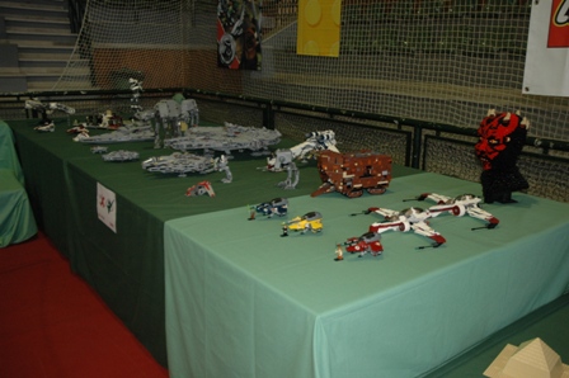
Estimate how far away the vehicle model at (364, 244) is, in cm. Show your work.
Edges: (345, 246), (382, 244)
Physical span ~ 13.7 cm
Span in pixels = sqrt((382 - 345)**2 + (246 - 244)**2) = 37 px
Focal length ~ 520 px
Depth = focal length * physical span / span in pixels = 520 * 13.7 / 37 = 192.5 cm
